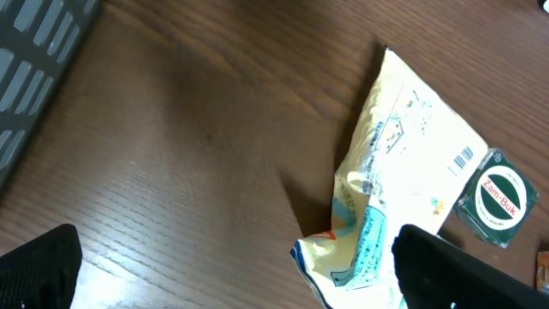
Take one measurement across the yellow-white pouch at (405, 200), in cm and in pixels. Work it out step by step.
Physical size ≈ 9.8 cm
Edges: (338, 169), (443, 219)
Size in the image = √((443 − 338)² + (219 − 169)²) = 116 px
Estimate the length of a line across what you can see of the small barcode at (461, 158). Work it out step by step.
Physical size ≈ 2.4 cm
Edges: (451, 172), (470, 149)
Size in the image = √((470 − 451)² + (172 − 149)²) = 30 px
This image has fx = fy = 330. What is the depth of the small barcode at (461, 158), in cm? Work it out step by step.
Depth = focal length × physical size ÷ size in the image = 330 × 2.4 ÷ 30 = 26.4 cm
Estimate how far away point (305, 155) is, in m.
0.28
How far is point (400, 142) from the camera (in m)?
0.24
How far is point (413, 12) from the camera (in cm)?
30.8
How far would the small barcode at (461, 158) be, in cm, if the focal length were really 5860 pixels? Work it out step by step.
Depth = focal length × physical size ÷ size in the image = 5860 × 2.4 ÷ 30 = 468.8 cm
